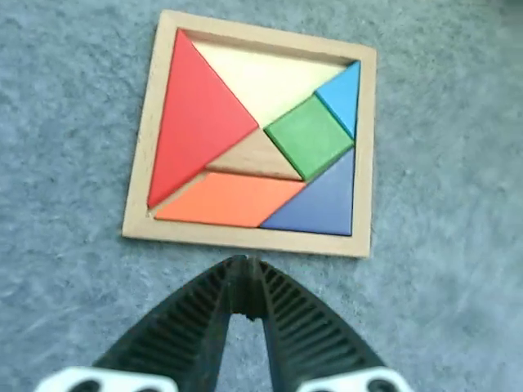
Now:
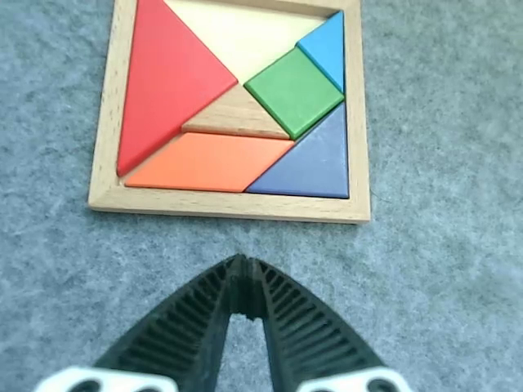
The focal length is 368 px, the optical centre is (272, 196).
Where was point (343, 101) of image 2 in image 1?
[353, 147]
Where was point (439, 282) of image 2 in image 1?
[428, 313]
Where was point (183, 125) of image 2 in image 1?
[207, 165]
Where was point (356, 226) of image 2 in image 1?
[356, 260]
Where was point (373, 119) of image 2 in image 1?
[379, 161]
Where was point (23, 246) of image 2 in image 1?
[64, 266]
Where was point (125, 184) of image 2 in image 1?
[154, 217]
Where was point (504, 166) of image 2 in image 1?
[499, 208]
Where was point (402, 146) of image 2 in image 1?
[404, 188]
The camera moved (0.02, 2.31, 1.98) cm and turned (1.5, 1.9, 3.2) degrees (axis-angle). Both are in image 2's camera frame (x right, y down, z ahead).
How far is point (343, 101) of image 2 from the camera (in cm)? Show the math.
In image 1: (353, 147)
Lens distortion: small
With the camera's turn undone = (353, 147) rotated by (-1.5, -1.9, -3.2) degrees = (337, 153)
Shift in y = 153 - 101 = 52 px
Pixels from centre = 153 - 196 = -43 px
Depth = (focal length * move down - pixels from centre * move ahead) / shift = (368 * 2.31 - (-43) * 1.98) / 52 = (850.08 - (-85.14)) / 52 = 935.22 / 52 = 18.0 cm
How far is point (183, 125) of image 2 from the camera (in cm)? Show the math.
In image 1: (207, 165)
Lens distortion: small
With the camera's turn undone = (207, 165) rotated by (-1.5, -1.9, -3.2) degrees = (193, 179)
Shift in y = 179 - 125 = 54 px
Pixels from centre = 179 - 196 = -17 px
Depth = (focal length * move down - pixels from centre * move ahead) / shift = (368 * 2.31 - (-17) * 1.98) / 54 = (850.08 - (-33.66)) / 54 = 883.74 / 54 = 16.4 cm
